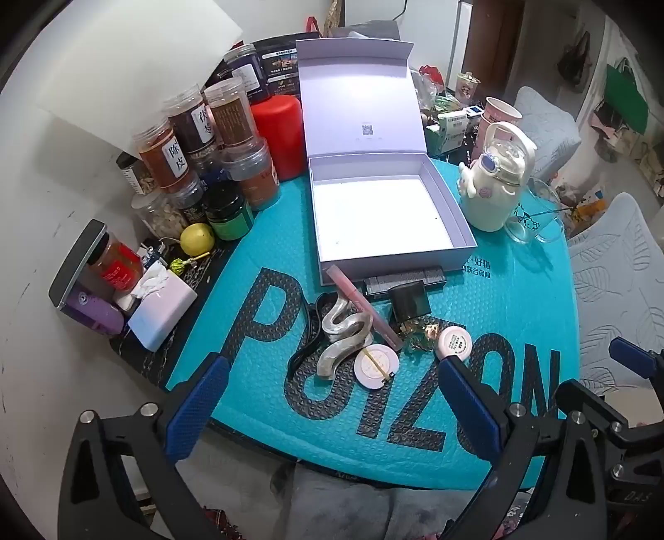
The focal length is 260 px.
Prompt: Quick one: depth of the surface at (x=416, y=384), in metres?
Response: 0.284 m.

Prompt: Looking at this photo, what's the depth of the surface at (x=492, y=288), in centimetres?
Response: 34.0 cm.

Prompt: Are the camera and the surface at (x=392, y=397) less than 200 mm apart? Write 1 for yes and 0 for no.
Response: 0

